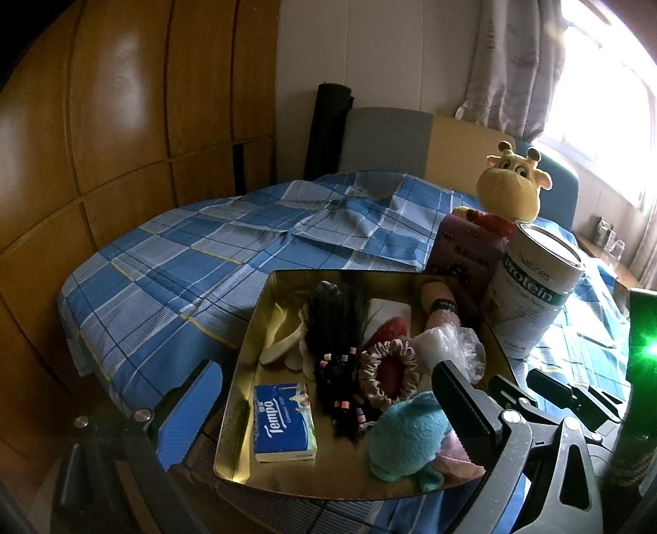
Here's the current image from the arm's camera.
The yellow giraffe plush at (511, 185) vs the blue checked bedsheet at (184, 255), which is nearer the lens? The yellow giraffe plush.
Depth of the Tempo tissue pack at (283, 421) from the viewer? 19.4 centimetres.
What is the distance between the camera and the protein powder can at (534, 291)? 23.1 centimetres.
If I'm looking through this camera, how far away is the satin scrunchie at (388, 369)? 22.4 centimetres.
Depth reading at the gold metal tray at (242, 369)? 22.7 centimetres.
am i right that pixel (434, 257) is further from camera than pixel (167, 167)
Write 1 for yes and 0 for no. 0
